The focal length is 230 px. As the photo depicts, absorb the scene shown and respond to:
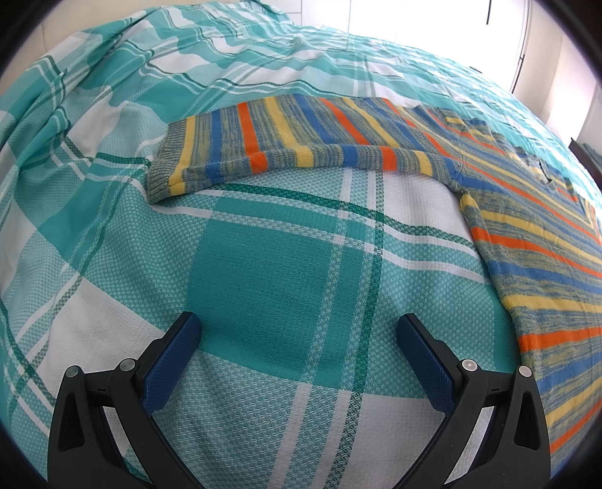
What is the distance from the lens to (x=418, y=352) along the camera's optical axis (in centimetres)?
7.8

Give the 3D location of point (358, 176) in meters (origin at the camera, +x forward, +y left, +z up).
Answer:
(0.145, -0.042, 0.050)

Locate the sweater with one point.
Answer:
(545,271)

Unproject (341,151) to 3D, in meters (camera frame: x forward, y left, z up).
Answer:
(0.148, -0.032, 0.070)

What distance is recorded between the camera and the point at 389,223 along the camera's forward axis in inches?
4.88

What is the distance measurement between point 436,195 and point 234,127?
0.170 meters

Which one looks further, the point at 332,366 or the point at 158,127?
the point at 158,127

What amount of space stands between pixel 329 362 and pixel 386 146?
15.5cm

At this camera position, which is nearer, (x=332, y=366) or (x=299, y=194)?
(x=332, y=366)

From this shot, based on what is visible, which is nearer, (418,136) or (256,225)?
(256,225)

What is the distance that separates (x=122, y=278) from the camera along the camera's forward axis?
103 mm

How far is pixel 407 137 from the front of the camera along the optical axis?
6.60 inches

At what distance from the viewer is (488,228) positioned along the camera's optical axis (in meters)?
0.134

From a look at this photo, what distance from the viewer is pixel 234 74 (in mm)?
247

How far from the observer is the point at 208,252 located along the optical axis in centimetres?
11.4

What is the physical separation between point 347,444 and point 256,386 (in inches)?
1.78

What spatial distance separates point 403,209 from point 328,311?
8.0 cm

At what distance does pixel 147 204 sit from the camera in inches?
5.28
